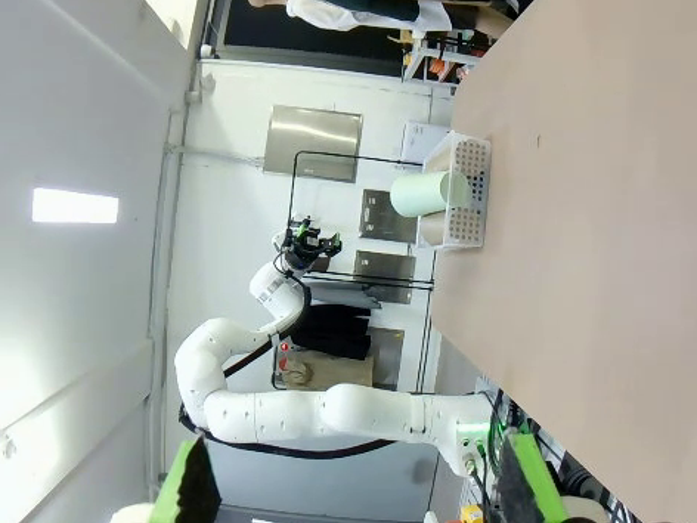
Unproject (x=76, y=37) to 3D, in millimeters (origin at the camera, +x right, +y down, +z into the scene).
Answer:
(-1355, -1134, 2294)

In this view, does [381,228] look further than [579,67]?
Yes

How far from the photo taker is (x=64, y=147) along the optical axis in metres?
2.44

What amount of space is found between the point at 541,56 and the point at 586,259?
333mm

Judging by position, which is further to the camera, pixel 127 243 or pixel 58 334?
pixel 127 243

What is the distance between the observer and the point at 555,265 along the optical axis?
60.9 centimetres

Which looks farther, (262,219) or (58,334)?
(262,219)

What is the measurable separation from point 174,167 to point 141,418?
206.9cm

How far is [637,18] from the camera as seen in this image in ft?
1.44

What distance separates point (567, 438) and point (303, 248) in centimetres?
96.2

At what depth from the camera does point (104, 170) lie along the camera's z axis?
117.55 inches

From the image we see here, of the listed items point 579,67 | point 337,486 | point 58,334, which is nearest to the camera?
point 579,67

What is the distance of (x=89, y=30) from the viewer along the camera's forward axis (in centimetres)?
239.4

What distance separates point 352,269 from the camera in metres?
4.37

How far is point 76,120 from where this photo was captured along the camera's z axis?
2518mm

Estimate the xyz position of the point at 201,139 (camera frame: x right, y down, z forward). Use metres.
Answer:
(-1.222, -1.023, 4.306)

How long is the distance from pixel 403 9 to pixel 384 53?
2.27m

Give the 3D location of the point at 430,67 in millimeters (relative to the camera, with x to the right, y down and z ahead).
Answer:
(541, -1296, 3401)

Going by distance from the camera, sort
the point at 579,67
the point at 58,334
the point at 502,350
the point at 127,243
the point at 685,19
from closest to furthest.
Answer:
the point at 685,19, the point at 579,67, the point at 502,350, the point at 58,334, the point at 127,243

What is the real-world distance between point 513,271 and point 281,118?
378.2cm

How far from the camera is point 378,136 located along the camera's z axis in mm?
4287

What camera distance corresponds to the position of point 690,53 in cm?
35.6

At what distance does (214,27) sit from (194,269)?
2119 millimetres
